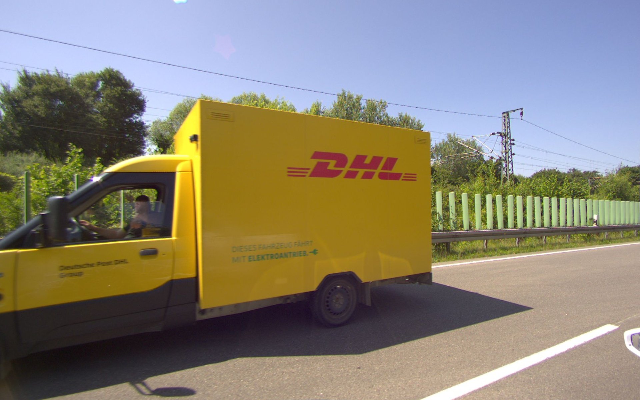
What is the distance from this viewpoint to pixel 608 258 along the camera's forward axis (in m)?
9.44

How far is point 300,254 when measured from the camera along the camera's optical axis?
3.70 meters

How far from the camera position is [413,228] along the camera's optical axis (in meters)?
4.63

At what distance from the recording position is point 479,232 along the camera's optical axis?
36.2 ft

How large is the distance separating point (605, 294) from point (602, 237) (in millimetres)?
12581

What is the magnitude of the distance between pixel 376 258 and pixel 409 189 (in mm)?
1074

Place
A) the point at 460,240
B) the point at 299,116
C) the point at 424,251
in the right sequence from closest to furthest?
the point at 299,116 < the point at 424,251 < the point at 460,240

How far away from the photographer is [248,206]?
4.30 m

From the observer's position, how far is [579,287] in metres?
6.03

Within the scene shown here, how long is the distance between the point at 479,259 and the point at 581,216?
10.2m

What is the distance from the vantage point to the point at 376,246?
427 centimetres

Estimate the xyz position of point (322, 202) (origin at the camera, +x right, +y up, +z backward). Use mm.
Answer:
(-1, -4, -3876)

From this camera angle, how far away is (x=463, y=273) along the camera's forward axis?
17.5 ft

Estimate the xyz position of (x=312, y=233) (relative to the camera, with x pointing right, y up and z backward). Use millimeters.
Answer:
(-110, -346, -3782)

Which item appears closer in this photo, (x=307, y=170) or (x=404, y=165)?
(x=307, y=170)

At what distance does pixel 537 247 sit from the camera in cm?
1205

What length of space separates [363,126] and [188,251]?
249 centimetres

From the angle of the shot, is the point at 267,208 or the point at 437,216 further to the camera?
the point at 437,216

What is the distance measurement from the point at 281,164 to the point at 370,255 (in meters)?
1.59

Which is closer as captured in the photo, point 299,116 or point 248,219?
point 299,116

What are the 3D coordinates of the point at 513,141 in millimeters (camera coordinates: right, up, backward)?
(17230, 5271, -29647)

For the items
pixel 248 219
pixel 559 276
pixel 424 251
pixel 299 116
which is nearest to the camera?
pixel 299 116

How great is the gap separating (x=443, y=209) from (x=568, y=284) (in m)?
3.49
